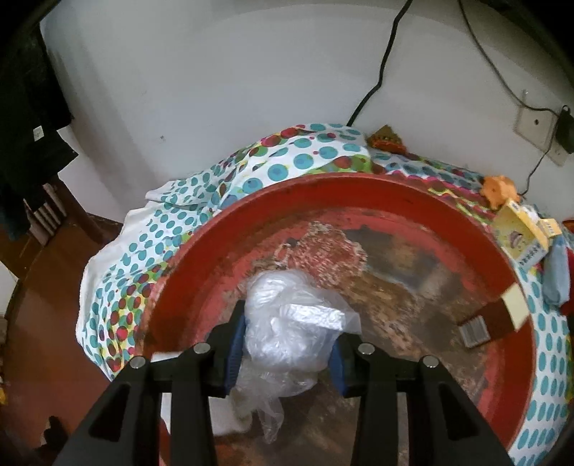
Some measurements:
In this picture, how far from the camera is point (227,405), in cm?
Roughly 9.2 cm from the viewpoint.

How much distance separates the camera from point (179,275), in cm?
15.7 cm.

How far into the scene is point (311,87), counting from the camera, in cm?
It's about 28.1 cm away.

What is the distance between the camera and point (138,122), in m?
I'd say 0.428 m.

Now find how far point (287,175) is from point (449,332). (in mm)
It comes to 240 mm.

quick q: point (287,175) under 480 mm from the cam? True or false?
True

